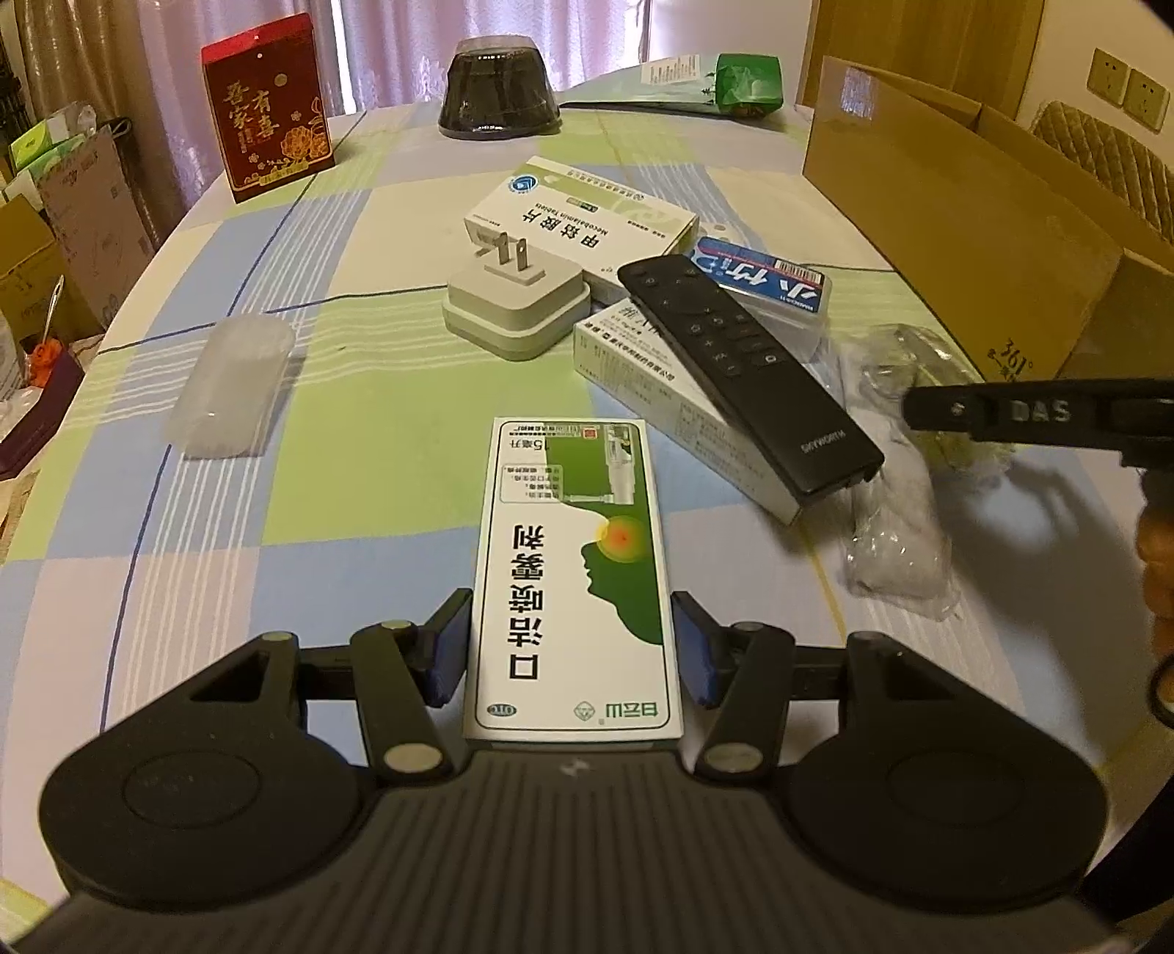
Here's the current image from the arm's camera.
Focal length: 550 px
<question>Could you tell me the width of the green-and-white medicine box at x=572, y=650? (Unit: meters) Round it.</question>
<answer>Looks like 0.05 meters.</answer>
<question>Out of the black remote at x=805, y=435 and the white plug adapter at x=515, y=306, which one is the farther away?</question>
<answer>The farther one is the white plug adapter.</answer>
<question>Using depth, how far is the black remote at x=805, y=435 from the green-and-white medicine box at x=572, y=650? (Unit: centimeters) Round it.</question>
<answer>Best guess: 11 centimeters.</answer>
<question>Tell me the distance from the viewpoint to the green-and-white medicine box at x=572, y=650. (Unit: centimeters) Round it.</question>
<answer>Approximately 13 centimeters.</answer>
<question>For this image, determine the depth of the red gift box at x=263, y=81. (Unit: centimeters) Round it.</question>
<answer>Around 33 centimeters.</answer>
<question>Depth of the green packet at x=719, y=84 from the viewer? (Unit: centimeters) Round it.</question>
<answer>About 50 centimeters from the camera.</answer>
